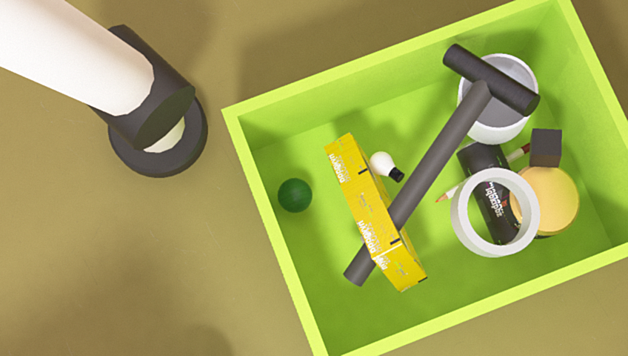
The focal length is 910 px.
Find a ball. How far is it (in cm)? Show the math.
Position in the image: (295, 195)
Endpoints: (278, 195), (312, 195)
Apparent size = 312 - 278 = 34 px
Real size: about 4.1 cm
Depth = focal length * real size / apparent size = 910 * 4.1 / 34 = 109.7 cm
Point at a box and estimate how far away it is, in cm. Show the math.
Position in the image: (374, 213)
Endpoints: (338, 138), (408, 287)
Apparent size = sqrt((408 - 338)^2 + (287 - 138)^2) = 165 px
Real size: about 18.8 cm
Depth = focal length * real size / apparent size = 910 * 18.8 / 165 = 103.7 cm
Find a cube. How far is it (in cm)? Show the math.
Position in the image: (545, 147)
Endpoints: (544, 167), (546, 129)
Apparent size = sqrt((546 - 544)^2 + (167 - 129)^2) = 38 px
Real size: about 4.3 cm
Depth = focal length * real size / apparent size = 910 * 4.3 / 38 = 103.0 cm
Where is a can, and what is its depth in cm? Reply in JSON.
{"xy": [549, 198], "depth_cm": 104.3}
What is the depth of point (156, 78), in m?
0.932
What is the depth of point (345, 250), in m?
1.115
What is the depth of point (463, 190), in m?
0.996
